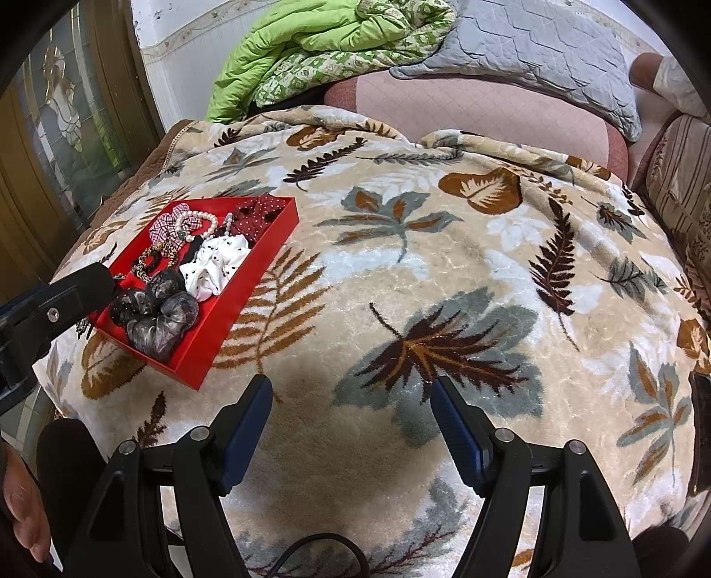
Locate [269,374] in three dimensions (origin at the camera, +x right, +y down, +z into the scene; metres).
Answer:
(-0.062, 0.051, 0.197)

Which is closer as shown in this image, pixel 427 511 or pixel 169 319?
pixel 427 511

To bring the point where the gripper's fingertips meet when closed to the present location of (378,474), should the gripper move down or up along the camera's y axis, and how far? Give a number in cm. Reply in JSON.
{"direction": "down", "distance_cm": 6.9}

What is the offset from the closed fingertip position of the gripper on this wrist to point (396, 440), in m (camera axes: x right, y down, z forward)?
(0.029, 0.050, 0.032)

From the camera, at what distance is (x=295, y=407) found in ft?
0.591

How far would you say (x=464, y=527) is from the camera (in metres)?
0.118

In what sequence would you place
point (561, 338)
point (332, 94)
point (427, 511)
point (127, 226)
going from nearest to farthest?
point (427, 511)
point (561, 338)
point (127, 226)
point (332, 94)

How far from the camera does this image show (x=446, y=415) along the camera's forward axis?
3.61 inches

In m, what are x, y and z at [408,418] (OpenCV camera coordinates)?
(0.039, 0.075, 0.170)

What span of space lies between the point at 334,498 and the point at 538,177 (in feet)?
1.854

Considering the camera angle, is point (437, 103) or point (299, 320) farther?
point (437, 103)

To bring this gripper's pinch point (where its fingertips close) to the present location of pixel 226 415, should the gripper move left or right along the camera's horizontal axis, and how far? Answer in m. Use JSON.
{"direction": "left", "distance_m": 0.044}

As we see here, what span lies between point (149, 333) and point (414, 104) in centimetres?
62.1

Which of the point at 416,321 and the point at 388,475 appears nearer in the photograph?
the point at 388,475

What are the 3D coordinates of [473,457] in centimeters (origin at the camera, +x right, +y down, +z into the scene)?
(3.7, 4.5, 6.6)

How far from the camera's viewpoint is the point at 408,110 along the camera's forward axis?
0.473 meters

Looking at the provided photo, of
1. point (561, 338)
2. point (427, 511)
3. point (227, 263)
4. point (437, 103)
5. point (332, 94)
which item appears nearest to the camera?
point (427, 511)

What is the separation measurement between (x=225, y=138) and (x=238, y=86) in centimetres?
17.2

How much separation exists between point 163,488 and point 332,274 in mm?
246

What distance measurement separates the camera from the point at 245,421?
0.082 m

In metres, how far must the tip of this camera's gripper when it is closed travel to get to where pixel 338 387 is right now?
0.064

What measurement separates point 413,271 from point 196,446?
0.756 feet

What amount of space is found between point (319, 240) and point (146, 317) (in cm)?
19.7

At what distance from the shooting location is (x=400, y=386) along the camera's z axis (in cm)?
18.6

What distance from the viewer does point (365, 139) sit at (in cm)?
48.7

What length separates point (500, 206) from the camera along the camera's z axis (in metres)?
0.319

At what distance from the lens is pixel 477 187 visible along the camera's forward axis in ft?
1.147
